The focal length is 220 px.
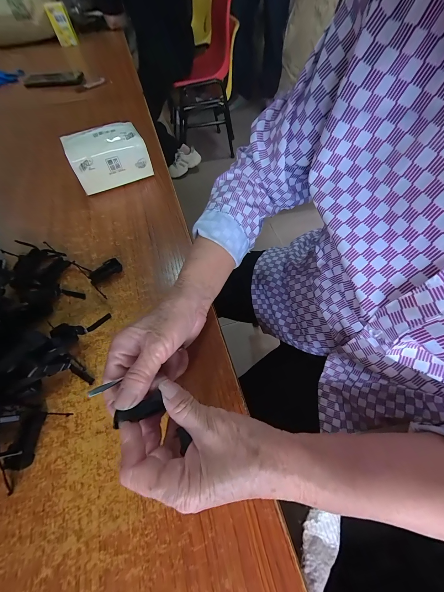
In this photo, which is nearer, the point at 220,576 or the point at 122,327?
the point at 220,576

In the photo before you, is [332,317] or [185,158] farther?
[185,158]

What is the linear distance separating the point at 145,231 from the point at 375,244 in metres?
0.330

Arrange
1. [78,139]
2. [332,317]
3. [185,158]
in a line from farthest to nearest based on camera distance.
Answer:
1. [185,158]
2. [78,139]
3. [332,317]

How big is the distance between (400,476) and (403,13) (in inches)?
12.20

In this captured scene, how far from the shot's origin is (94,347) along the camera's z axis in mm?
282

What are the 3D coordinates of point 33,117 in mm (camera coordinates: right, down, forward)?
(-507, -481, 603)

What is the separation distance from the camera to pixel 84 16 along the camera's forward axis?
45.52 inches

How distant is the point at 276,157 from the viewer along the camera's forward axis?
0.832ft

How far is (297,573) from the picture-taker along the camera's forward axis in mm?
183

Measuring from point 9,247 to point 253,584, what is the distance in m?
0.494

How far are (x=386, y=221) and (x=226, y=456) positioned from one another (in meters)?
0.227

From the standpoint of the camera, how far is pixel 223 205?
281 millimetres

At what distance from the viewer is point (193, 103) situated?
1.226 meters

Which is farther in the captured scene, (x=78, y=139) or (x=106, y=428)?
(x=78, y=139)

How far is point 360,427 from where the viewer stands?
1.040ft

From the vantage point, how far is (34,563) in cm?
18.7

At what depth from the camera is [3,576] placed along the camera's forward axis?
7.20 inches

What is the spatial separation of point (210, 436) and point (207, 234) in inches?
7.98

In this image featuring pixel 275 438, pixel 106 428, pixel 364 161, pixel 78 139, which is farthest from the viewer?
pixel 78 139

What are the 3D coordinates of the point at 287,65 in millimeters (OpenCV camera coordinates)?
(466, -1632, 1592)

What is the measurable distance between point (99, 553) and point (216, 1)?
6.180ft

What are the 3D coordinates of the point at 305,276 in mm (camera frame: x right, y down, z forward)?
(133, -30, 356)
